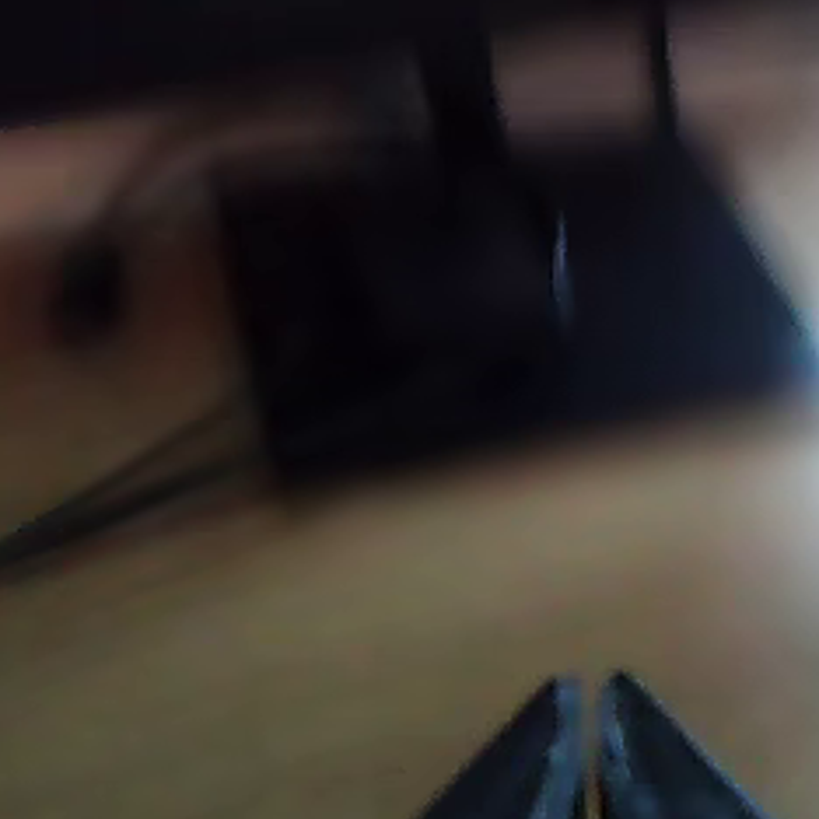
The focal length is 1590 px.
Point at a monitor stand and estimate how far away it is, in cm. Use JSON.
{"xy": [453, 295], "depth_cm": 45.2}
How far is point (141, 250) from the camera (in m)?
0.542
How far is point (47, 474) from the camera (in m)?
0.457
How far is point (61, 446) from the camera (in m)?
0.466
